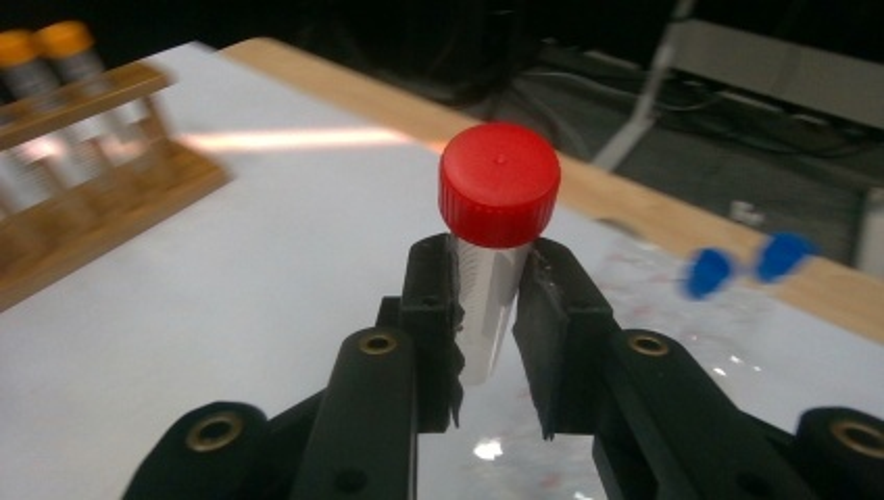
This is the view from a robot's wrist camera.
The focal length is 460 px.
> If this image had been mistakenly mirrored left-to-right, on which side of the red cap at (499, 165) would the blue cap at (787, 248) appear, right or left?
Left.
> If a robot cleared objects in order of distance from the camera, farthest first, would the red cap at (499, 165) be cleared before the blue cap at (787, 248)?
No.
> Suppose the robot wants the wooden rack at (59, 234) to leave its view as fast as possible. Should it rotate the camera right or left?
Right.
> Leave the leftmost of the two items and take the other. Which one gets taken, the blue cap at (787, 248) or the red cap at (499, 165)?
The blue cap.
